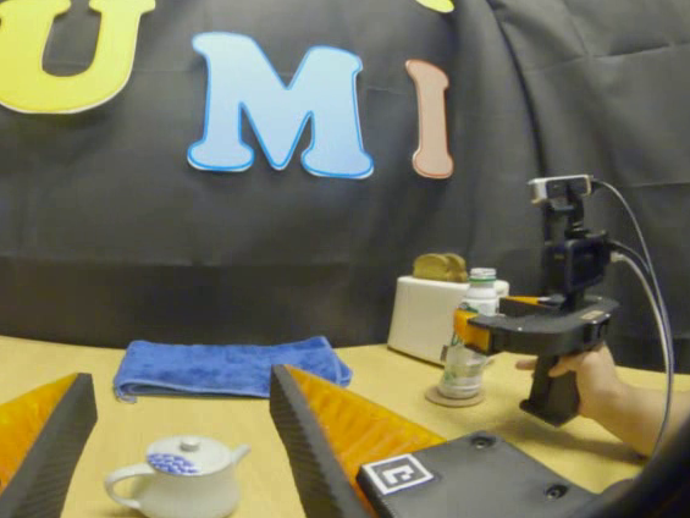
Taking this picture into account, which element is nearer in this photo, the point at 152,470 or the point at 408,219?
the point at 152,470

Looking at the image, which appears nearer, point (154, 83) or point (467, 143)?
point (154, 83)

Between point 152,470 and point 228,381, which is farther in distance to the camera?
point 228,381

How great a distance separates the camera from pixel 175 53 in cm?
63.2

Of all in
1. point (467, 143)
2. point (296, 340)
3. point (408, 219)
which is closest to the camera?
point (296, 340)

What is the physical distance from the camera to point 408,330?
31.52 inches

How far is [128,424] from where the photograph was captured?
38.7 cm

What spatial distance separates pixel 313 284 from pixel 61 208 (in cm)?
51.5

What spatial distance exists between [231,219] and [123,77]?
384 millimetres

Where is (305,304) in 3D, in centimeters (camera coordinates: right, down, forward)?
(-7.5, 10.3, 78.2)

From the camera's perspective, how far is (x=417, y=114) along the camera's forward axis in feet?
2.936

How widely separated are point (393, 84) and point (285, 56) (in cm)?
27.9

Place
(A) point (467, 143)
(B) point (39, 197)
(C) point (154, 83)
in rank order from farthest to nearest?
(A) point (467, 143) > (C) point (154, 83) > (B) point (39, 197)

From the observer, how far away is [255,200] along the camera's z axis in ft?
2.355

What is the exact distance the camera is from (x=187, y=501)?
228mm

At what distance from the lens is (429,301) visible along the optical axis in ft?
2.479

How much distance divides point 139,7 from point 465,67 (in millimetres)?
884

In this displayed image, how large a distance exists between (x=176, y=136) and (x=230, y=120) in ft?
0.371

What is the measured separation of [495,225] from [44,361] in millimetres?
1047

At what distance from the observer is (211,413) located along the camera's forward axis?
0.468 m

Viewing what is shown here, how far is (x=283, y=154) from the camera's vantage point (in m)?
0.738

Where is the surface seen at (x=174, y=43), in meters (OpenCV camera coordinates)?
(-0.311, -0.505, 0.630)

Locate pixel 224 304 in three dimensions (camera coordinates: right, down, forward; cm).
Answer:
(-22.3, 10.0, 70.8)
